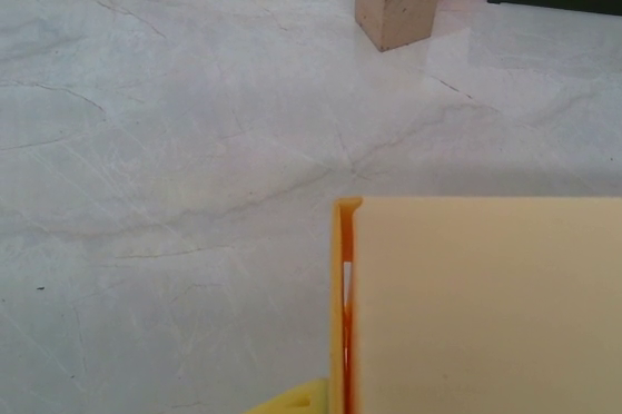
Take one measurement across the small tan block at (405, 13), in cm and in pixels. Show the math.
Actual size ≈ 4.0 cm
Edges: (355, 13), (434, 13)
Size in the image = 434 - 355 = 79 px
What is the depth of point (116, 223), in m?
0.17
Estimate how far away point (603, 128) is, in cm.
19.7
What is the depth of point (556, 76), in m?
0.21
